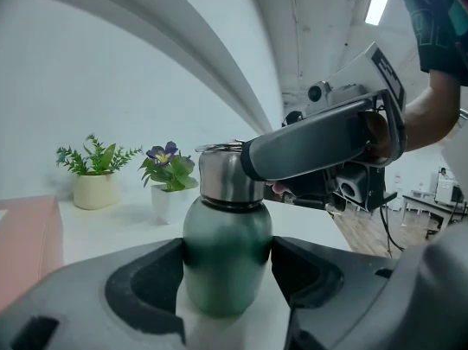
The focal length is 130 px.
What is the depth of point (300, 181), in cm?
13.7
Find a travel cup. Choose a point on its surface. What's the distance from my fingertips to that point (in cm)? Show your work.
Where the fingertips would meet: at (235, 236), depth ≈ 11.0 cm
Travel cup: at (227, 257), depth ≈ 6.7 cm
Forward = object depth - fingertip depth = 6.7 - 11.0 = -4.3 cm
Right of the fingertips ≈ -0.7 cm
Down from the fingertips ≈ -0.7 cm
Total distance = sqrt(forward^2 + right^2 + down^2) = sqrt((-4.3)^2 + (-0.7)^2 + (-0.7)^2) = 4.4 cm
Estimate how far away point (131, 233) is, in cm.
18.3
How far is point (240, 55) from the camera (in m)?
0.662
